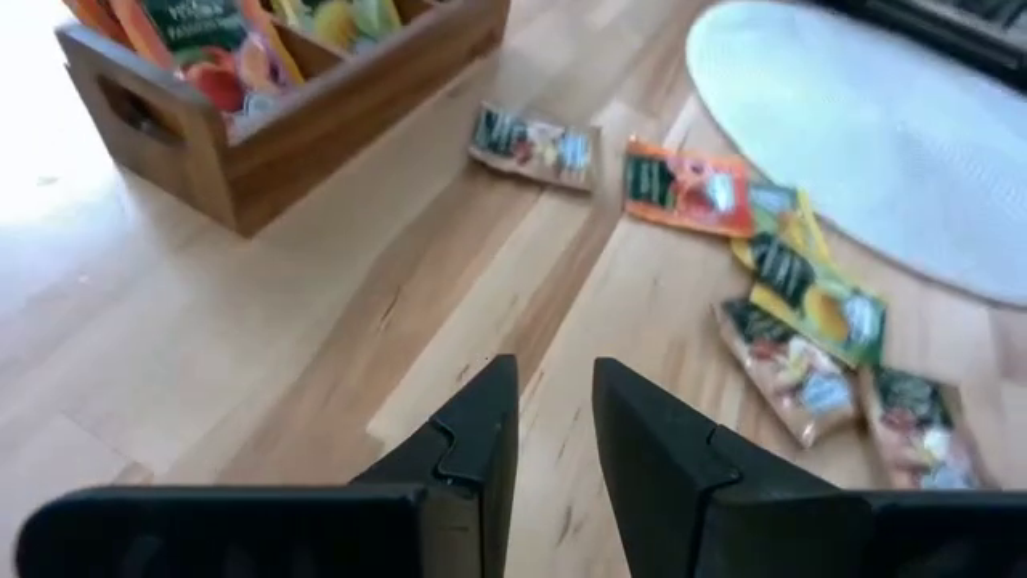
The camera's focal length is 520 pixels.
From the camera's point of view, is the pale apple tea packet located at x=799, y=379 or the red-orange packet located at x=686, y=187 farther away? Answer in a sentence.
For the red-orange packet located at x=686, y=187 versus the pale apple tea packet located at x=799, y=379, the deeper object is the red-orange packet.
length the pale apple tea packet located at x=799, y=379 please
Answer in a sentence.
End to end, the pale apple tea packet located at x=799, y=379 spans about 0.072 meters.
